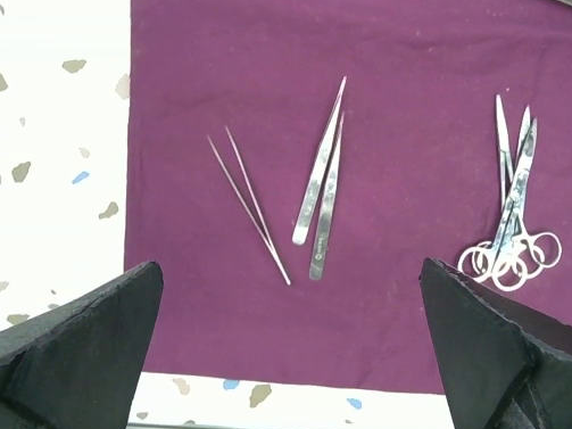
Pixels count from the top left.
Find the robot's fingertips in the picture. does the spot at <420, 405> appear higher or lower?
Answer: The spot at <420, 405> is lower in the picture.
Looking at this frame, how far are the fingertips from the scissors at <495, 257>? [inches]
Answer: Straight-line range from the fingertips to the scissors at <495, 257>: 10.0 in.
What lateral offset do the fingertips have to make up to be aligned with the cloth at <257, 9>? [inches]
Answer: Centering the tool tip on the cloth at <257, 9> calls for a sideways translation of 1.3 in left.
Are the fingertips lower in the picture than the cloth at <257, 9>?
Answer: Yes.
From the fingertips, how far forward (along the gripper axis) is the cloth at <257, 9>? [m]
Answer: Measured along the approach axis, the fingertips are short of the cloth at <257, 9> by 0.238 m.
